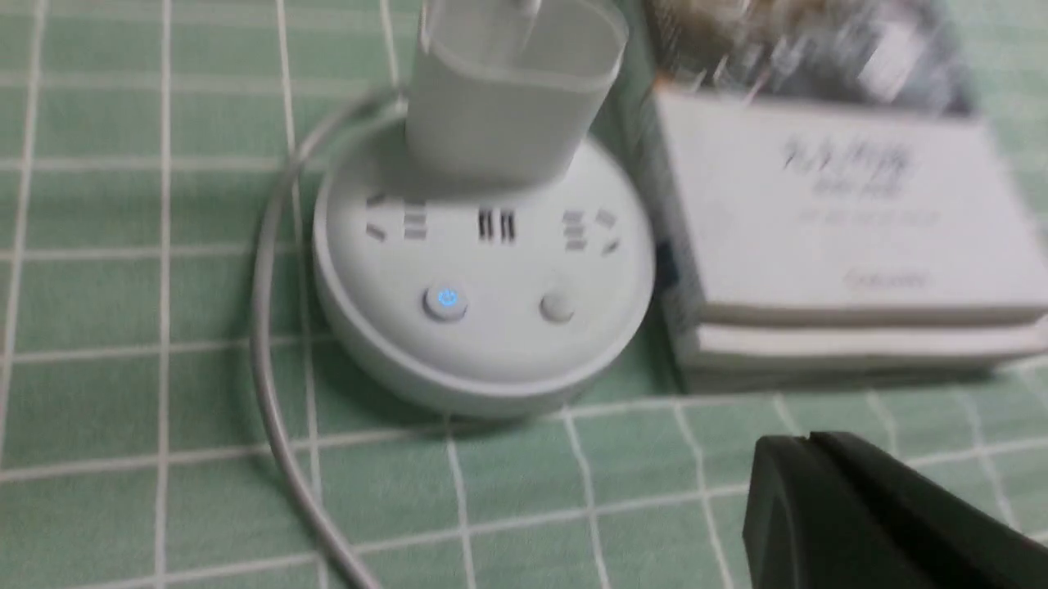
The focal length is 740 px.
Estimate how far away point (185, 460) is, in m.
0.25
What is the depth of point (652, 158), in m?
0.33
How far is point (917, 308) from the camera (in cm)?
31.8
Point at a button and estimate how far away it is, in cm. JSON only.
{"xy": [445, 303], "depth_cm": 26.1}
